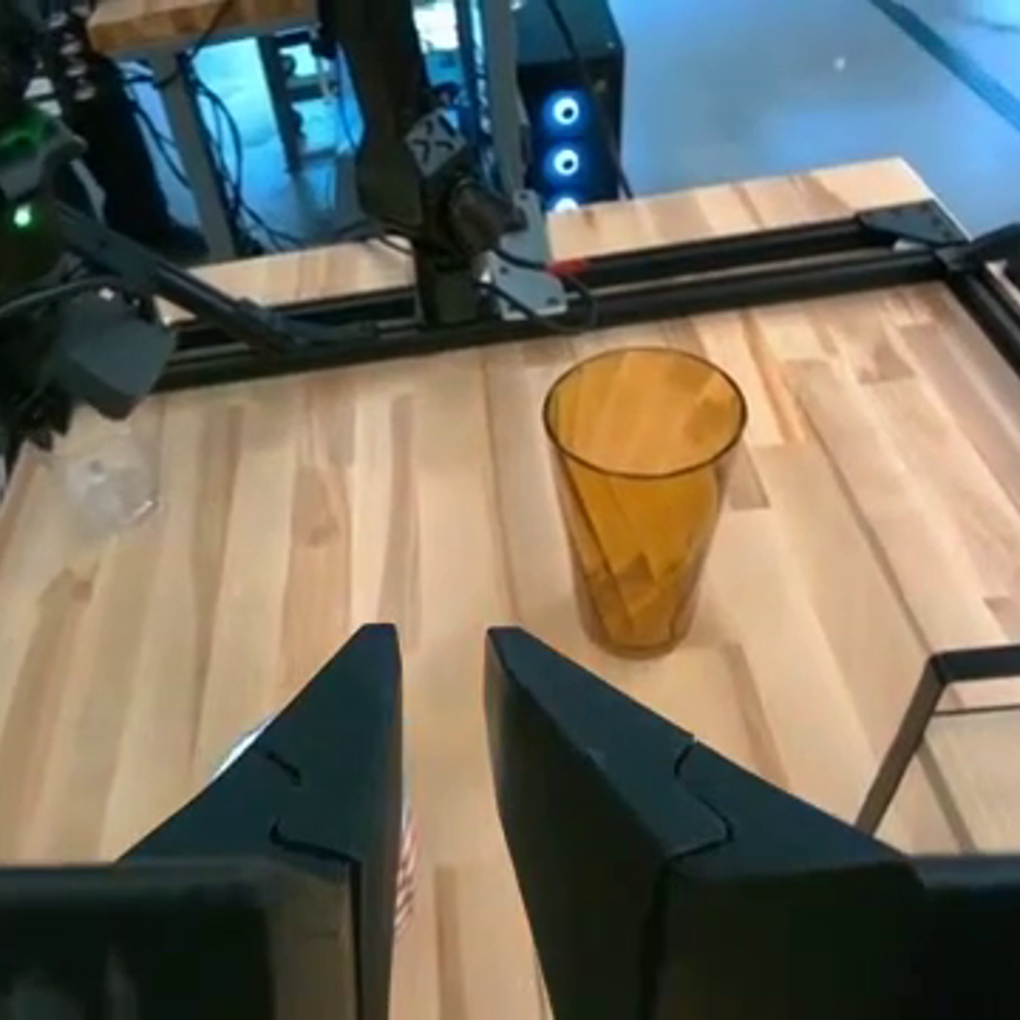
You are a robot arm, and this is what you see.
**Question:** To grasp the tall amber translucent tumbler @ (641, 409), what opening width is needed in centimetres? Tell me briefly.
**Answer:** Close to 7.9 centimeters.

